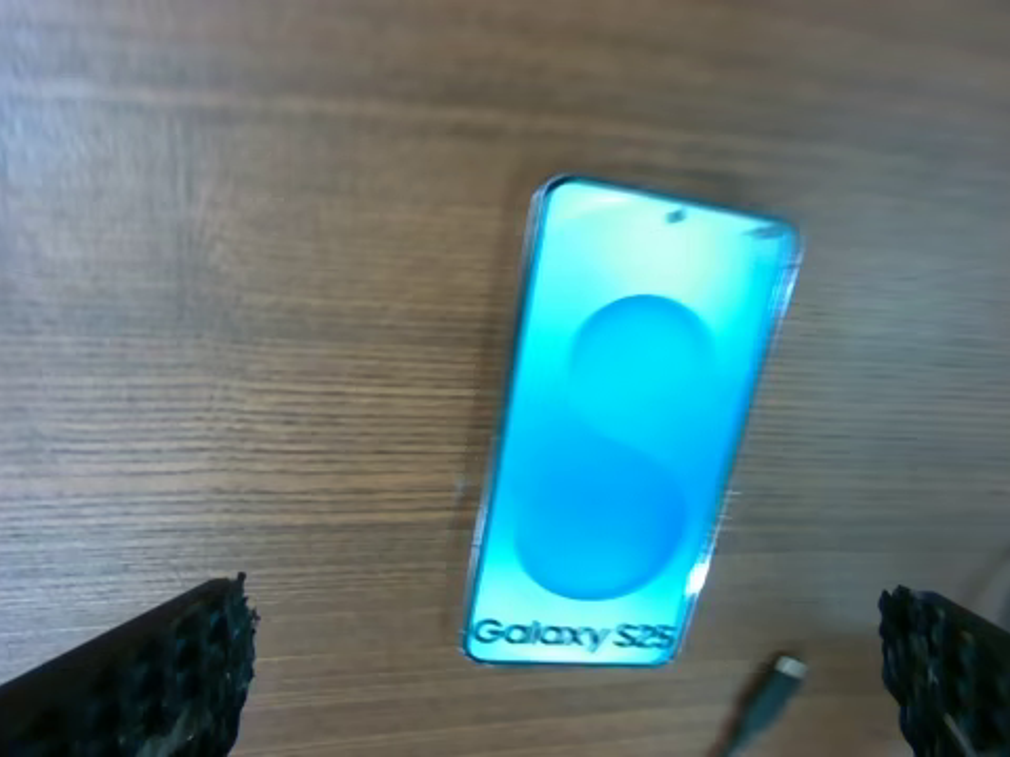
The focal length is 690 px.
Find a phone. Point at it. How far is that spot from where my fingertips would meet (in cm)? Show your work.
Where the fingertips would meet: at (575, 622), depth ≈ 9.5 cm
Phone: at (657, 272), depth ≈ 17.7 cm
Forward = object depth - fingertip depth = 17.7 - 9.5 = 8.2 cm
Right of the fingertips ≈ 2.0 cm
Down from the fingertips ≈ -6.2 cm
Total distance = √(forward² + right² + down²) = √(8.2² + 2.0² + (-6.2)²) = 10.5 cm
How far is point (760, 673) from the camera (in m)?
0.246
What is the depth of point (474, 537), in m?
0.200
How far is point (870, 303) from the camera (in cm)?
20.3
